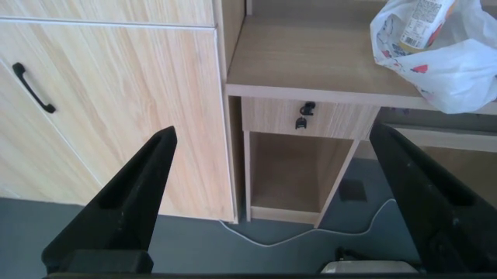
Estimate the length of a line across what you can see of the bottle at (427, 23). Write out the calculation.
Real size ≈ 6.8 cm
Edge pixels: (411, 15), (440, 30)
Apparent size = √((440 − 411)² + (30 − 15)²) = 33 px
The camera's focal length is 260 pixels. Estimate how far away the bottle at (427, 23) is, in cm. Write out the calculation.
Depth = focal length × real size / apparent size = 260 × 6.8 / 33 = 53.6 cm
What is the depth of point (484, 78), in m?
0.430
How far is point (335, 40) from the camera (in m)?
0.624
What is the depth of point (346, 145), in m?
0.692
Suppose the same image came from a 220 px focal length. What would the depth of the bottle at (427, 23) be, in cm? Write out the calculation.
Depth = focal length × real size / apparent size = 220 × 6.8 / 33 = 45.3 cm
